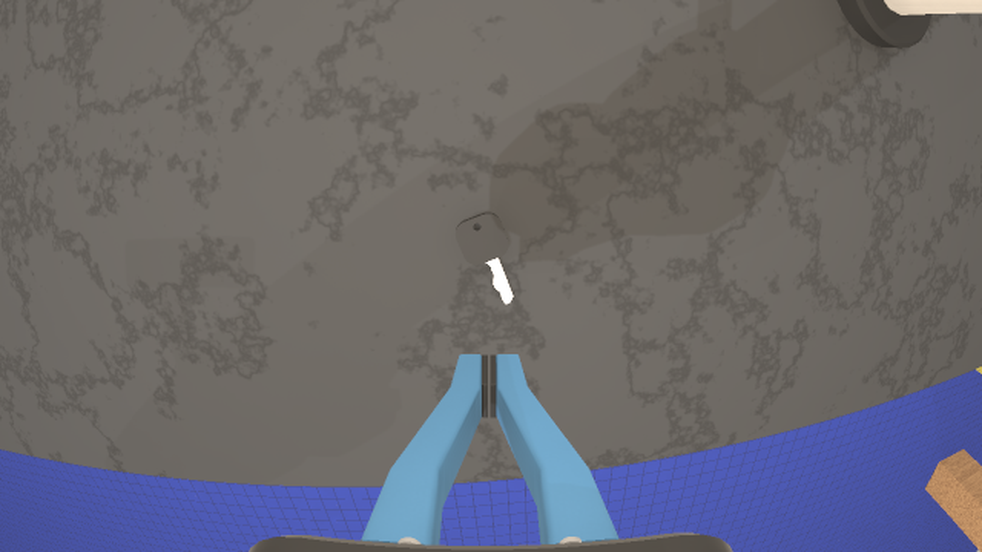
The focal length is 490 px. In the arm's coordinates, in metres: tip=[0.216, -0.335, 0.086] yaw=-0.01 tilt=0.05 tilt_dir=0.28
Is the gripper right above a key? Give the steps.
Key: at (485, 247)
Spot straight below the gripper: (480, 288)
Gap right in the image ≈ 0.003 m
Gap up in the image ≈ 0.025 m
Image right, in the arm's axes = (cos(yaw), sin(yaw)) = (cos(-0.01), sin(-0.01)) = (1.000, -0.010)
Image up, in the arm's axes = (-sin(yaw), cos(yaw)) = (0.010, 1.000)
Move = gap right × image right + gap up × image up = 0.003 × (1.000, -0.010) + 0.025 × (0.010, 1.000) = (0.003, 0.025) m
New position = tip + move = (0.216, -0.335) + (0.003, 0.025) = (0.219, -0.310) m
Distance to move = √(0.003² + 0.025²) = 0.025 m
Lined up (within 0.02 m)? 0.025 ≥ 0.02, so no
